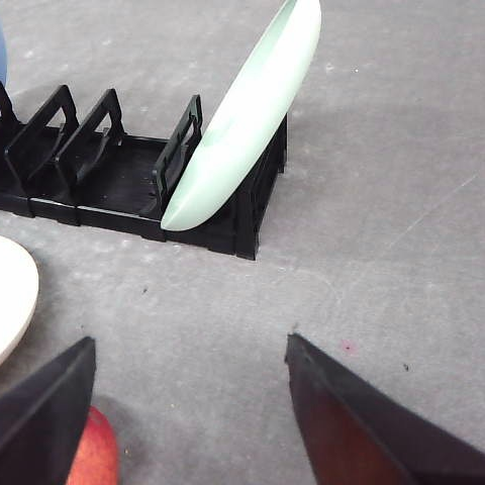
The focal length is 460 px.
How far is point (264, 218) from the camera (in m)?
0.393
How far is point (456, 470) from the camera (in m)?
0.067
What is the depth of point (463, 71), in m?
0.480
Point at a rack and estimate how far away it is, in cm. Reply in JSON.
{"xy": [76, 174], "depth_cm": 42.7}
